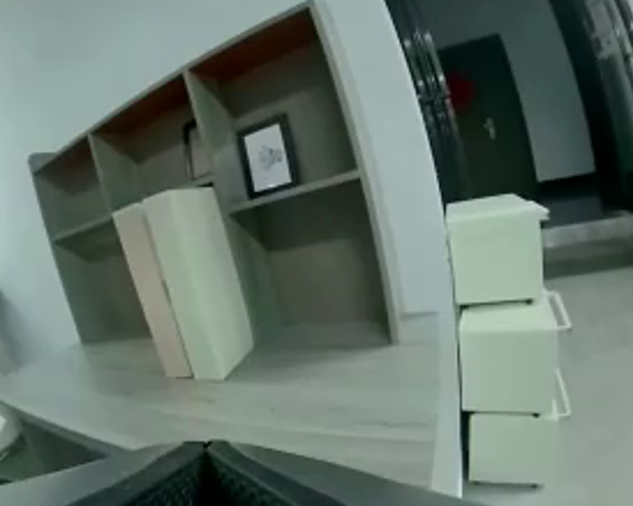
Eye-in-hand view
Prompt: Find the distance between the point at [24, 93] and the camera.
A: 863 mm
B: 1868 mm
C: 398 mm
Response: A

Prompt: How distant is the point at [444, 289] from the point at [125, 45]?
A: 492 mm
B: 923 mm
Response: B

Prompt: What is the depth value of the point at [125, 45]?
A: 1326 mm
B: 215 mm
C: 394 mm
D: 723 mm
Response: D

